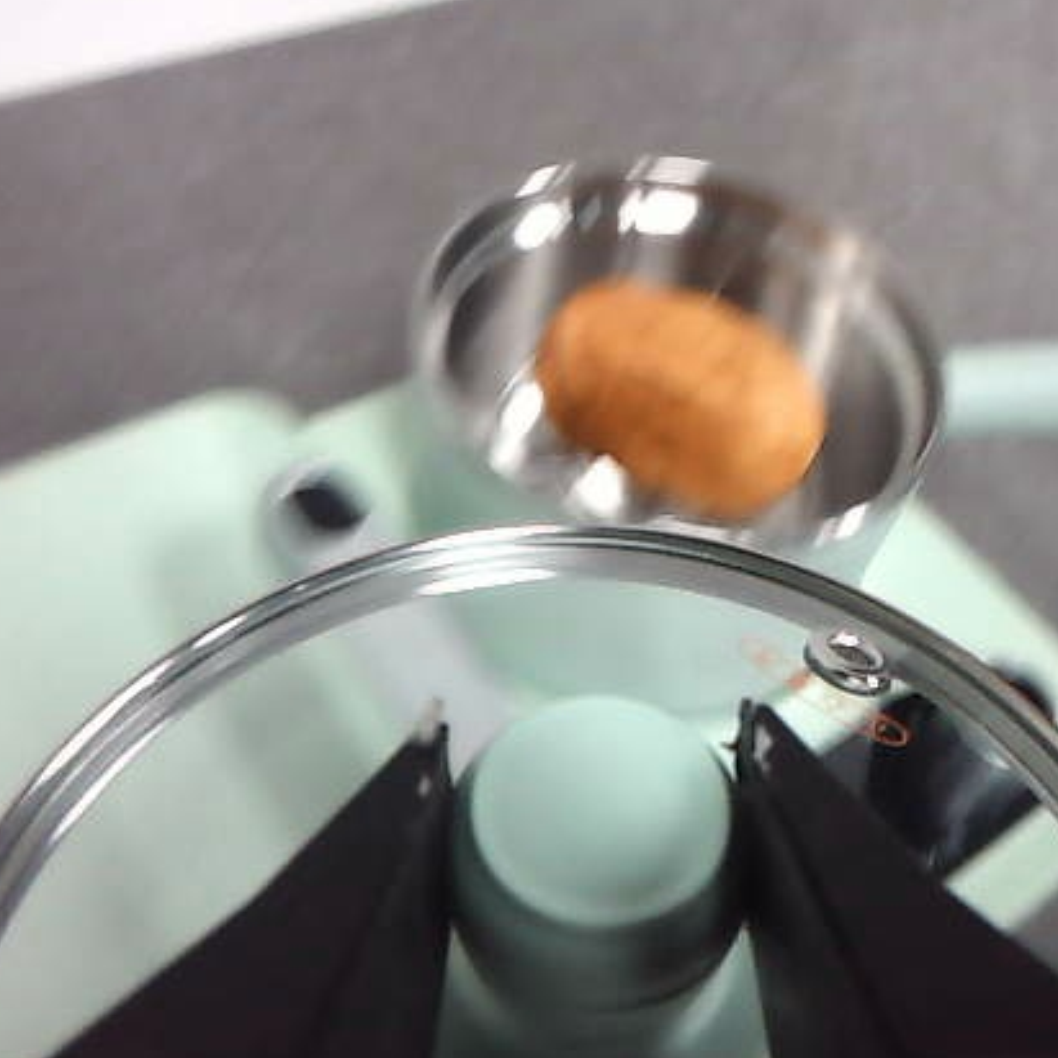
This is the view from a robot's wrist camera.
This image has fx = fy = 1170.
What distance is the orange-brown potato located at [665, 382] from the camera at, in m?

0.330 m

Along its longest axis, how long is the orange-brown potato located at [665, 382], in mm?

88 mm

